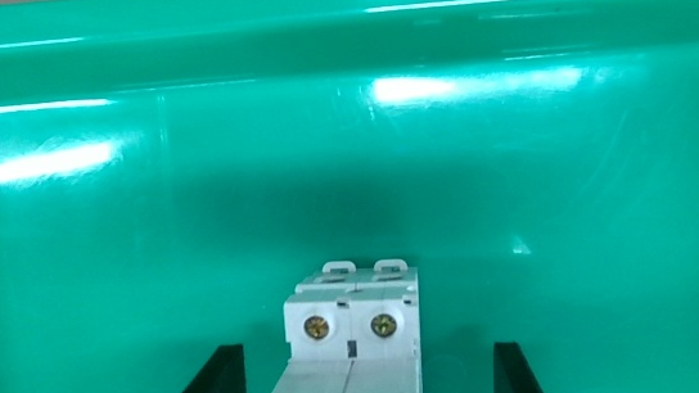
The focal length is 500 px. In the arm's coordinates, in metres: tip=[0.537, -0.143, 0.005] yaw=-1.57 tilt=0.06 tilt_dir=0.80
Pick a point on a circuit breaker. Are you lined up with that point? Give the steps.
Circuit breaker: at (350, 375)
Spot straight below the gripper: (368, 358)
Offset right in the picture ≈ -0.001 m
Offset up in the picture ≈ 0.012 m (measured parallel to the ground, though from here the point appears below the landing spot)
Picture right, in the arm's axes = (cos(yaw), sin(yaw)) = (cos(-1.57), sin(-1.57)) = (0.001, -1.000)
Picture up, in the arm's axes = (-sin(yaw), cos(yaw)) = (1.000, 0.001)
Move = offset right × picture right + offset up × picture up = -0.001 × (0.001, -1.000) + 0.012 × (1.000, 0.001) = (0.012, 0.001) m
Target = tip + move = (0.537, -0.143) + (0.012, 0.001) = (0.549, -0.142) m
Length of the move = √(0.012² + 0.001²) = 0.012 m
Lined up (within 0.02 m)? 0.012 < 0.02, so yes
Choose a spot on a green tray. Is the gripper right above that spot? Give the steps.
Green tray: at (566, 190)
Spot straight below the gripper: (368, 358)
Offset right in the picture ≈ 0.067 m
Offset up in the picture ≈ 0.054 m
Picture right, in the arm's axes = (cos(yaw), sin(yaw)) = (cos(-1.57), sin(-1.57)) = (0.001, -1.000)
Picture up, in the arm's axes = (-sin(yaw), cos(yaw)) = (1.000, 0.001)
Move = offset right × picture right + offset up × picture up = 0.067 × (0.001, -1.000) + 0.054 × (1.000, 0.001) = (0.054, -0.067) m
Target = tip + move = (0.537, -0.143) + (0.054, -0.067) = (0.591, -0.210) m
Length of the move = √(0.054² + (-0.067)²) = 0.086 m
Lined up (within 0.02 m)? 0.086 ≥ 0.02, so no
